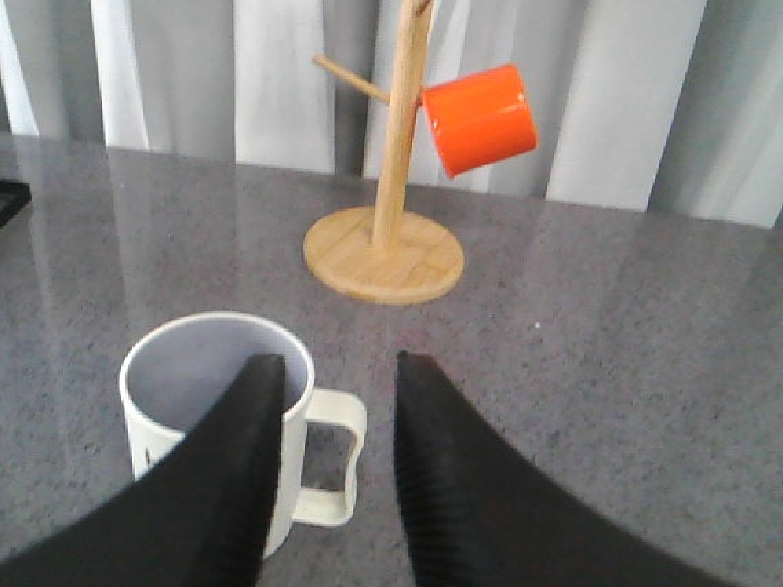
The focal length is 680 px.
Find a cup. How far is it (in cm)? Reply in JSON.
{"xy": [481, 121], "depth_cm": 46.6}
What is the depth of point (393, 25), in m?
0.604
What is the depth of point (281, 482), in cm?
29.9
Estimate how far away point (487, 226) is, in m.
0.614
